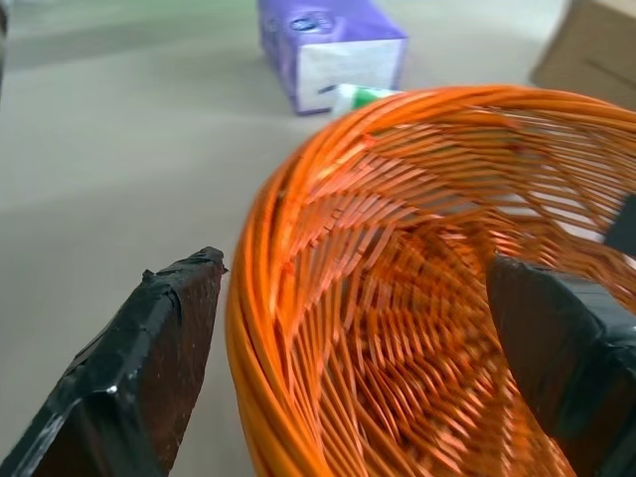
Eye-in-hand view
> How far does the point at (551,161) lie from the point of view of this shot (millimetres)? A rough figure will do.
210 mm
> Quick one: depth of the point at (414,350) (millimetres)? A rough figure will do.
180 mm
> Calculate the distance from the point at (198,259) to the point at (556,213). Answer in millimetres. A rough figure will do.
207 mm
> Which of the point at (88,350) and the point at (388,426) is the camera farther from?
The point at (388,426)
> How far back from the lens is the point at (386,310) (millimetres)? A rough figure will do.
191 mm
